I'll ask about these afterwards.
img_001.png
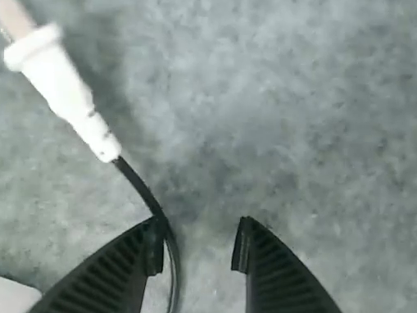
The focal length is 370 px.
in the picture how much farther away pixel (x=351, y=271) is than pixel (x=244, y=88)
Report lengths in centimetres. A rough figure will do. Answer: 2 centimetres.
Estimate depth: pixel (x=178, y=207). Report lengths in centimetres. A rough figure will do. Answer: 13 centimetres.
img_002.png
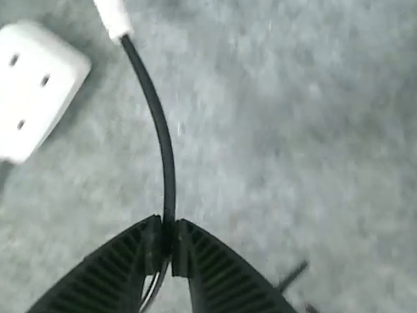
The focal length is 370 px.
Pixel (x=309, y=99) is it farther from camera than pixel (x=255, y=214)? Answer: Nope.
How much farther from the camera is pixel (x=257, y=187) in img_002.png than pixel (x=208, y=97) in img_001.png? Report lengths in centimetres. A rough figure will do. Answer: 7 centimetres.
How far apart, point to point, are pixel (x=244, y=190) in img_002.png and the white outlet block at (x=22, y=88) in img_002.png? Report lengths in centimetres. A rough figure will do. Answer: 11 centimetres.
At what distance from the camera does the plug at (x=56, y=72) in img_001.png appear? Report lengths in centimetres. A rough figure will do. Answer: 10 centimetres.
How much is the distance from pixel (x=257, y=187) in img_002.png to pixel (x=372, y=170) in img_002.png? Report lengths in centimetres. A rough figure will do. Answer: 6 centimetres.
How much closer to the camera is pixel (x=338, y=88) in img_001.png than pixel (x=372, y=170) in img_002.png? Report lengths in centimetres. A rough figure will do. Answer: 6 centimetres.
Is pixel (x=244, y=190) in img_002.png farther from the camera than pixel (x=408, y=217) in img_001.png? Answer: Yep.
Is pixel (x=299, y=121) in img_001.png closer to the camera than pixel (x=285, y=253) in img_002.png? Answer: Yep.
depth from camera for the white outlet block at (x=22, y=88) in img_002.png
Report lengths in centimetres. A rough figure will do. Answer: 14 centimetres.
